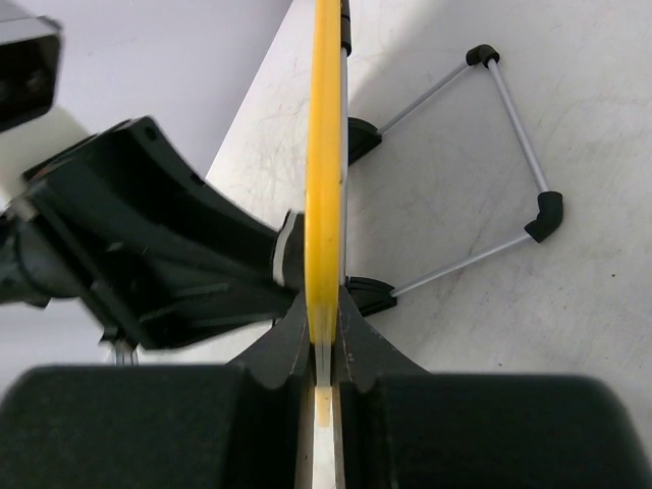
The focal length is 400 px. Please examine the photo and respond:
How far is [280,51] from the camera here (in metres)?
0.650

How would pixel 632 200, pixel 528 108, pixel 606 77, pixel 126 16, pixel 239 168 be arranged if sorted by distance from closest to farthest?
pixel 632 200, pixel 606 77, pixel 528 108, pixel 239 168, pixel 126 16

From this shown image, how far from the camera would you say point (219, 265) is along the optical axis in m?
0.185

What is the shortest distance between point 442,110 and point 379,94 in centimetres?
9.4

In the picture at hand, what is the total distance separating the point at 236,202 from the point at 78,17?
393 millimetres

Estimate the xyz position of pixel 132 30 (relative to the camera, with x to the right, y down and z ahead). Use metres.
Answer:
(-0.318, -0.360, 0.645)

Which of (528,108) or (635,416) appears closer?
(635,416)

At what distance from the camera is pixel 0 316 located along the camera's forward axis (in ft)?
2.267

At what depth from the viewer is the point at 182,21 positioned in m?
0.674

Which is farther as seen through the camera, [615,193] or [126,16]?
[126,16]

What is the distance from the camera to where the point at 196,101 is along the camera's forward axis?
722 millimetres

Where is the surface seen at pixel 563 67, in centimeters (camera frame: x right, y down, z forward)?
(13.5, -10.4, 22.4)

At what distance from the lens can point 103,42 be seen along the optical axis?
631mm

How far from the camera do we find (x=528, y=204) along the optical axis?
212mm

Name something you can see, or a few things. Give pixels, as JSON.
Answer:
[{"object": "wire stand", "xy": [526, 140]}]

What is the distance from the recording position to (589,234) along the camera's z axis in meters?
0.182

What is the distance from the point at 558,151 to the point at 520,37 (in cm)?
10.0

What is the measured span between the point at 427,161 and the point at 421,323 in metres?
0.118
